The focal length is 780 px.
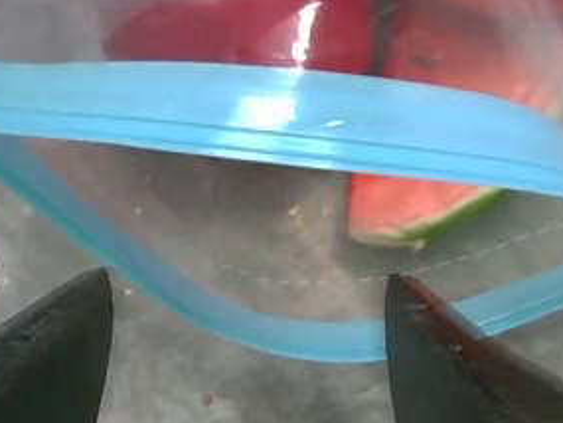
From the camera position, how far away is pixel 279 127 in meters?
0.123

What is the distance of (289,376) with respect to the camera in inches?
9.20

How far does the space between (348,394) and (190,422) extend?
1.87 inches

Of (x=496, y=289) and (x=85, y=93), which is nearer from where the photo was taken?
(x=85, y=93)

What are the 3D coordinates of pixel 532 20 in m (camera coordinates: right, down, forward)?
(0.063, -0.048, 0.195)

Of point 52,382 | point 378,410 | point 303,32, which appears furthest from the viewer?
point 378,410

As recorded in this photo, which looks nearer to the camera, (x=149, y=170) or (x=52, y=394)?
(x=52, y=394)

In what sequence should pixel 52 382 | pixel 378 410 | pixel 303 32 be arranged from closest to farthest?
pixel 52 382
pixel 303 32
pixel 378 410

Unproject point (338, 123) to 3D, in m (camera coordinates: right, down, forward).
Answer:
(0.009, -0.014, 0.123)

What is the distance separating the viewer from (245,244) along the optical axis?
9.56 inches

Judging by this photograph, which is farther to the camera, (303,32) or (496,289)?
(496,289)

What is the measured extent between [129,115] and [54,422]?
1.89 inches

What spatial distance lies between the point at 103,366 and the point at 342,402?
0.348 feet

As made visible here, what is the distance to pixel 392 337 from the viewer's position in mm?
136

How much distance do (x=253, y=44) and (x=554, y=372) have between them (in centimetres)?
13.7

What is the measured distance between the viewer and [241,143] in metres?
0.123

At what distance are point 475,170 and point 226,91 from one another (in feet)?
0.139

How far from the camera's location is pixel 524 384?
92 mm

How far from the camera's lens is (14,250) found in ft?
0.792

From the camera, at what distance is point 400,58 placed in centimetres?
19.6

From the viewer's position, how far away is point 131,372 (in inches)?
9.19

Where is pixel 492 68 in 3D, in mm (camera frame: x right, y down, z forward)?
(55, -37, 201)
